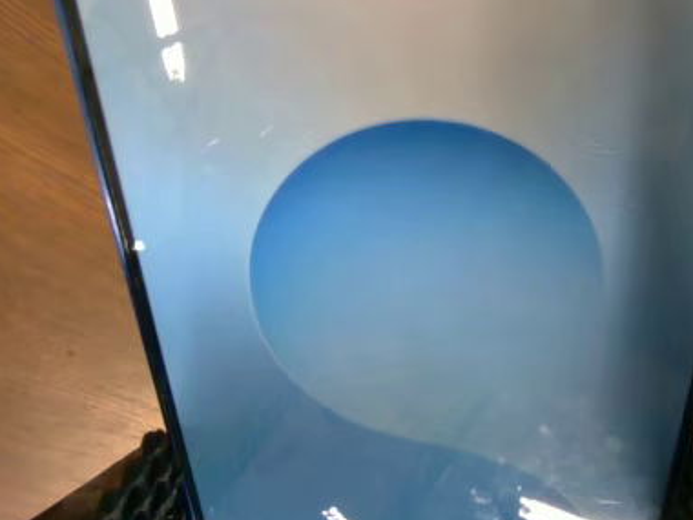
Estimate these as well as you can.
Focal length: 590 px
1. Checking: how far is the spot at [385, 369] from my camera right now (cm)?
8.7 centimetres
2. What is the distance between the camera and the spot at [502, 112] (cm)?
7.2 centimetres
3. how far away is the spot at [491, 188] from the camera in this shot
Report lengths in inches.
3.0 inches
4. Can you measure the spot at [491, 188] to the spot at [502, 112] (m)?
0.010 metres
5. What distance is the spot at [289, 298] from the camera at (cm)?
8.5 centimetres
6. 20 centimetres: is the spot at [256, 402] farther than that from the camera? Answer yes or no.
no
